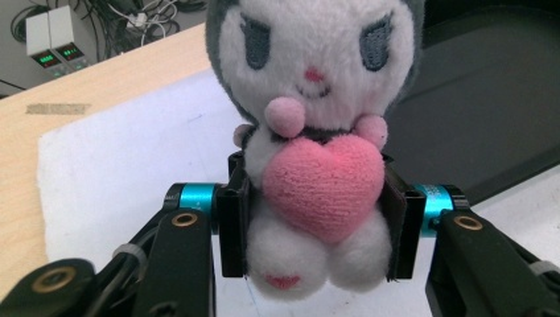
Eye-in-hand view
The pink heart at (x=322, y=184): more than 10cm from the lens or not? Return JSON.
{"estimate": false}
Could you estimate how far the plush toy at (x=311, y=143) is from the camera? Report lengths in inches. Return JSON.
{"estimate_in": 2.3}
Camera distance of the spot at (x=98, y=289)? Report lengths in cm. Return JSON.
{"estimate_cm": 5.6}
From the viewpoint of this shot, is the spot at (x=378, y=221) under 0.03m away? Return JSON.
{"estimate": false}
